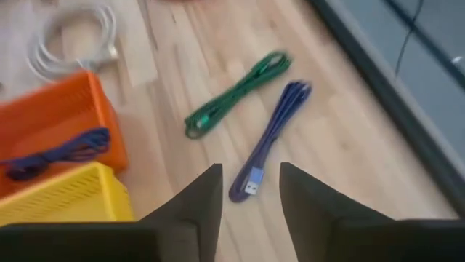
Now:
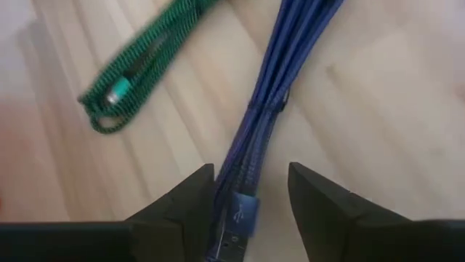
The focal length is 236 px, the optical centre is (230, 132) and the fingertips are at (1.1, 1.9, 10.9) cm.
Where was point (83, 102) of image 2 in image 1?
[186, 123]
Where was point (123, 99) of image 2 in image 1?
[203, 124]
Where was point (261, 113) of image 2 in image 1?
[266, 140]
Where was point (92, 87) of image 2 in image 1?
[191, 117]
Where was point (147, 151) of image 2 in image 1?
[212, 150]
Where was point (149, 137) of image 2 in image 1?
[213, 144]
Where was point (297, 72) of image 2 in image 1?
[283, 127]
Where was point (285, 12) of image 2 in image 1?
[281, 101]
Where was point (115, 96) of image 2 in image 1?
[200, 122]
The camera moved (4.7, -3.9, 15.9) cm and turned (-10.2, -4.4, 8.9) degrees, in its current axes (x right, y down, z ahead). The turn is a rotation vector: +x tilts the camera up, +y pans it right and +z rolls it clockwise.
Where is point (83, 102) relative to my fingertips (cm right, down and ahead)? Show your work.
Match in image 1: (186, 123)
Lens distortion: small
Corrected for the turn = (186, 123) rotated by (10.2, 4.4, -8.9) degrees = (200, 86)
Disparity in x = 200 - 83 = 117 px
Pixels from centre = 200 - 230 = -30 px
Depth = (focal length * move right - pixels from centre * move ahead) / disparity = (236 * 4.7 - (-30) * 15.9) / 117 = (1109.2 - (-477)) / 117 = 1586.2 / 117 = 13.6 cm
Right of the camera = (x - centre x) * depth / focal length = (83 - 230) * 13.6 / 236 = -8.5 cm
Down from the camera = (y - centre y) * depth / focal length = (102 - 132) * 13.6 / 236 = -1.7 cm
Offset = (right, down, depth) - fingertips = (-8.5, -1.7, 13.6) - (1.1, 1.9, 10.9) = (-9.6, -3.6, 2.7) cm
Between the fingers? no
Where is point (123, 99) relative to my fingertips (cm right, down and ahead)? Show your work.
Match in image 1: (203, 124)
Lens distortion: small
Corrected for the turn = (203, 124) rotated by (10.2, 4.4, -8.9) degrees = (217, 85)
Disparity in x = 217 - 123 = 94 px
Pixels from centre = 217 - 230 = -13 px
Depth = (focal length * move right - pixels from centre * move ahead) / disparity = (236 * 4.7 - (-13) * 15.9) / 94 = (1109.2 - (-206.7)) / 94 = 1315.9 / 94 = 14.0 cm
Right of the camera = (x - centre x) * depth / focal length = (123 - 230) * 14.0 / 236 = -6.3 cm
Down from the camera = (y - centre y) * depth / focal length = (99 - 132) * 14.0 / 236 = -2.0 cm
Offset = (right, down, depth) - fingertips = (-6.3, -2.0, 14.0) - (1.1, 1.9, 10.9) = (-7.4, -3.9, 3.1) cm
Between the fingers? no
